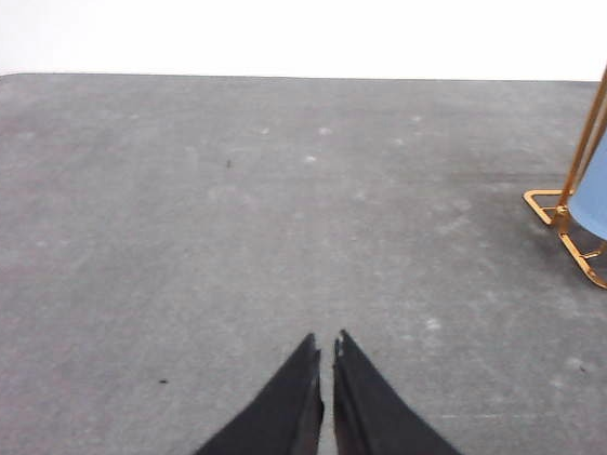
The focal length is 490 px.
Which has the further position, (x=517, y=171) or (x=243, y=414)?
(x=517, y=171)

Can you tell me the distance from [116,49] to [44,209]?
1.198 feet

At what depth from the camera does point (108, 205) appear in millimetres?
401

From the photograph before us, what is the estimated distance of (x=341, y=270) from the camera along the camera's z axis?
13.02 inches

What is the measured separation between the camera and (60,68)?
0.693 meters

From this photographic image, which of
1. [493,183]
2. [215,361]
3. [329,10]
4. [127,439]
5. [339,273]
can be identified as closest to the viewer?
[127,439]

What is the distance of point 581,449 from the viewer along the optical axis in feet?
0.720

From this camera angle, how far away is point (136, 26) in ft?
2.174

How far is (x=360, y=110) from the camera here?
1.931 ft

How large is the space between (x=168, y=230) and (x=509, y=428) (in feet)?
0.852

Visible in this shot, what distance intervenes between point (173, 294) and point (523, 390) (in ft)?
0.682

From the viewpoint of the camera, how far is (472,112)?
58.5 centimetres

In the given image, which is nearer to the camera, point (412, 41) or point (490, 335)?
point (490, 335)

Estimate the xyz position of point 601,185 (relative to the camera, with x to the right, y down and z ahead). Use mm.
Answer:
(178, -25, 289)

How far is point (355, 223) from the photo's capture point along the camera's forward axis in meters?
0.380

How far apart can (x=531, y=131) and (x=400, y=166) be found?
0.186 metres

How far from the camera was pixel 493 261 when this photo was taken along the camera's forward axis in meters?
0.340

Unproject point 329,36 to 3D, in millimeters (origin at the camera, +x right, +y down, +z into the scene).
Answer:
(35, -259, 668)

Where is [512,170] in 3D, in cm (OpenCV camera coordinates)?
(19.8, -5.4, 45.9)

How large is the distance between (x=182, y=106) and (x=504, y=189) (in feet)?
1.239

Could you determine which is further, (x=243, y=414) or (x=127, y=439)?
(x=127, y=439)

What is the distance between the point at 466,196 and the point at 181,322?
0.259 metres

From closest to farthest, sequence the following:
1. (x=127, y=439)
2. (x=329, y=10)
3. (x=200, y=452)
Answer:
1. (x=200, y=452)
2. (x=127, y=439)
3. (x=329, y=10)
